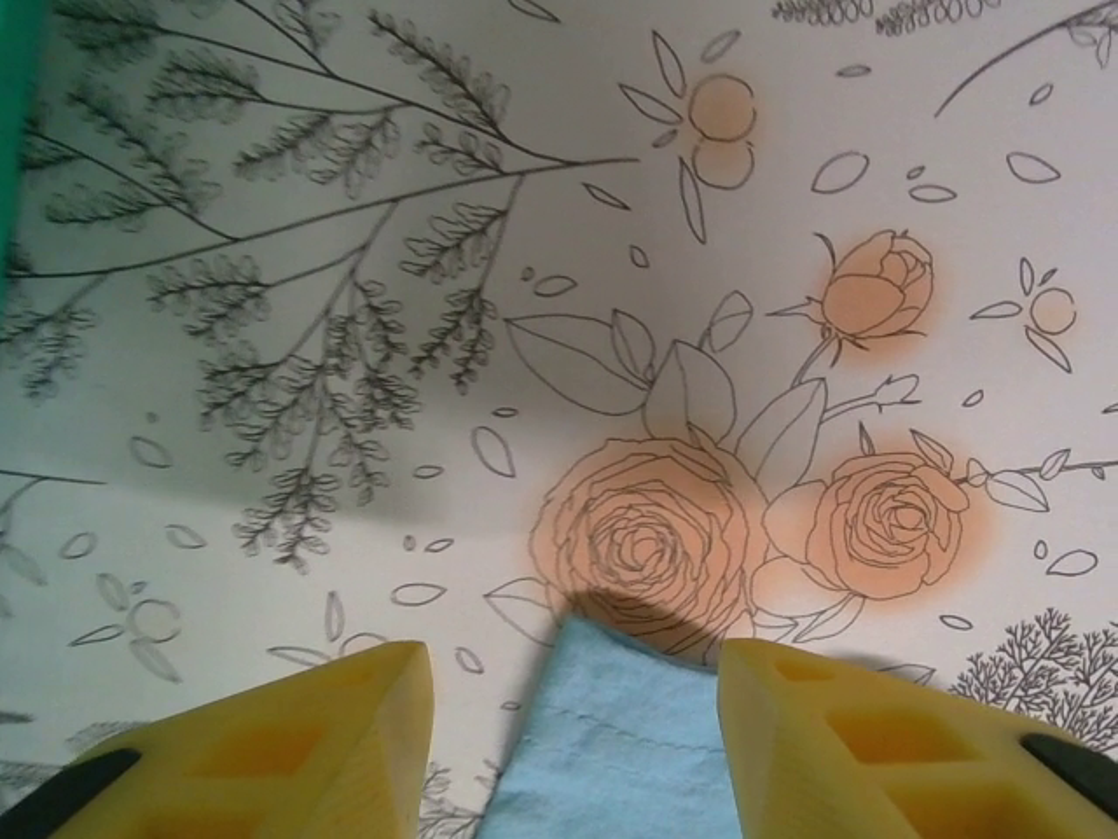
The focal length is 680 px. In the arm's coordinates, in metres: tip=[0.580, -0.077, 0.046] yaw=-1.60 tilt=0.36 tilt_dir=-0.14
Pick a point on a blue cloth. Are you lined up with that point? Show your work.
Blue cloth: at (619, 759)
Going straight down, the gripper lands at: (571, 609)
Error right in the picture ≈ 0.009 m
Error up in the picture ≈ -0.028 m
Picture right, in the arm's axes = (cos(yaw), sin(yaw)) = (cos(-1.60), sin(-1.60)) = (-0.029, -1.000)
Picture up, in the arm's axes = (-sin(yaw), cos(yaw)) = (1.000, -0.029)
Move = error right × picture right + error up × picture up = 0.009 × (-0.029, -1.000) + (-0.028) × (1.000, -0.029) = (-0.028, -0.008) m
New position = tip + move = (0.580, -0.077) + (-0.028, -0.008) = (0.552, -0.085) m
Distance to move = √((-0.028)² + (-0.008)²) = 0.029 m
Lined up (within 0.02 m)? 0.029 ≥ 0.02, so no
